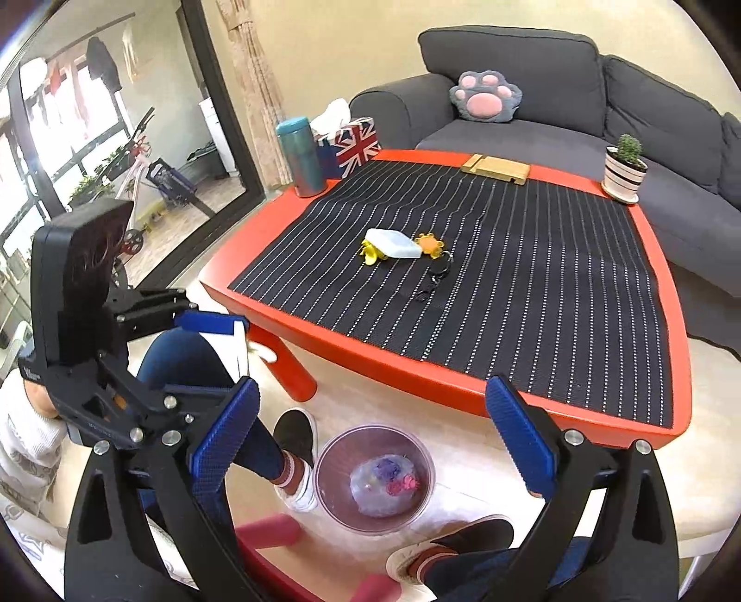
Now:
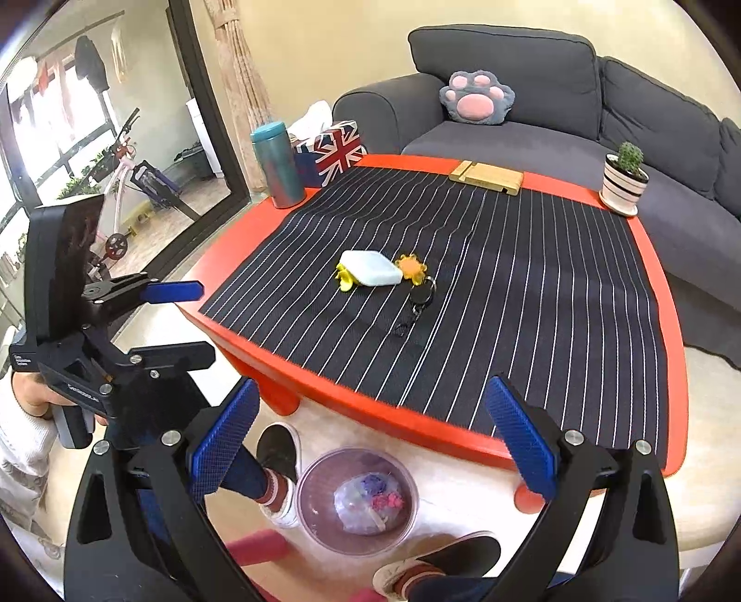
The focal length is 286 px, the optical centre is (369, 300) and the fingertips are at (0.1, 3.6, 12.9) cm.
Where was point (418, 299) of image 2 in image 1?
[437, 270]
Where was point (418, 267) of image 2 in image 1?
[436, 244]
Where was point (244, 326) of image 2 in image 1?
[274, 298]
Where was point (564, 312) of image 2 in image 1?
[569, 286]
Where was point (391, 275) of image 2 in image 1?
[412, 250]
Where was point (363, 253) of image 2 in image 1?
[386, 232]
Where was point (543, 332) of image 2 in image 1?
[550, 303]
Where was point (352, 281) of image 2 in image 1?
[377, 255]
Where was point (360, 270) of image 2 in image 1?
[385, 245]
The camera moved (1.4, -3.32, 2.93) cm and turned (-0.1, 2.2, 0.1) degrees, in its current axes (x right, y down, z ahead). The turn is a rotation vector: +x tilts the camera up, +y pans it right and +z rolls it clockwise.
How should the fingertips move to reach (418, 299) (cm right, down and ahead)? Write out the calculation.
Match in image 1: (437, 270)
Lens distortion: small
Without the rotation = (437, 270) rotated by (0.1, -2.2, -0.1) degrees = (425, 270)
Parallax in y = 270 - 299 = -29 px
Pixels from centre = 270 - 300 = -30 px
Depth = (focal length * move down - pixels from centre * move ahead) / parallax = (286 * (-3.32) - (-30) * 2.93) / (-29) = (-949.52 - (-87.9)) / (-29) = -861.62 / (-29) = 29.7 cm
Right of the camera = (x - centre x) * depth / focal length = (418 - 369) * 29.7 / 286 = 5.1 cm
Down from the camera = (y - centre y) * depth / focal length = (299 - 300) * 29.7 / 286 = -0.1 cm
Offset = (right, down, depth) - fingertips = (5.1, -0.1, 29.7) - (0.1, 3.6, 12.9) = (5.0, -3.7, 16.8) cm
Between the fingers? no
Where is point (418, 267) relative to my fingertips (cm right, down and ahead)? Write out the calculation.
Match in image 1: (436, 244)
Lens distortion: too large to triangulate
Depth ~ 31.6 cm
Right of the camera = (x - centre x) * depth / focal length = (418 - 369) * 31.6 / 286 = 5.4 cm
Down from the camera = (y - centre y) * depth / focal length = (267 - 300) * 31.6 / 286 = -3.6 cm
Offset = (right, down, depth) - fingertips = (5.4, -3.6, 31.6) - (0.1, 3.6, 12.9) = (5.3, -7.2, 18.7) cm
Between the fingers? no
